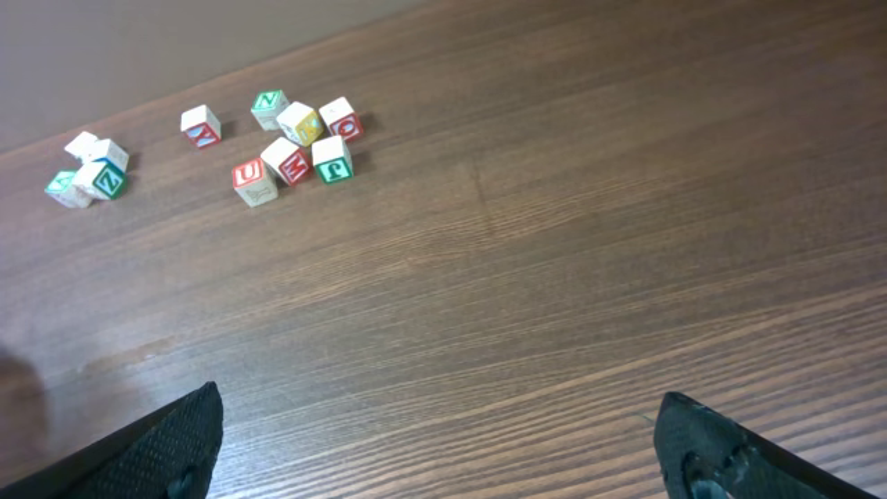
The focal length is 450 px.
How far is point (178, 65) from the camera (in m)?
0.569
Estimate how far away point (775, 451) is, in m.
0.067
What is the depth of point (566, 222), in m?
0.364
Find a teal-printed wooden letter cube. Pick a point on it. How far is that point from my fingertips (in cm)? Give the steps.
Where the fingertips would meet: at (438, 413), depth ≈ 9.5 cm
Teal-printed wooden letter cube: at (330, 153), depth ≈ 42.5 cm
Forward = object depth − fingertip depth = 42.5 − 9.5 = 33.0 cm
Right of the fingertips ≈ -10.3 cm
Down from the fingertips ≈ -12.5 cm
Straight-line distance = √(forward² + right² + down²) = √(33.0² + (-10.3)² + (-12.5)²) = 36.8 cm
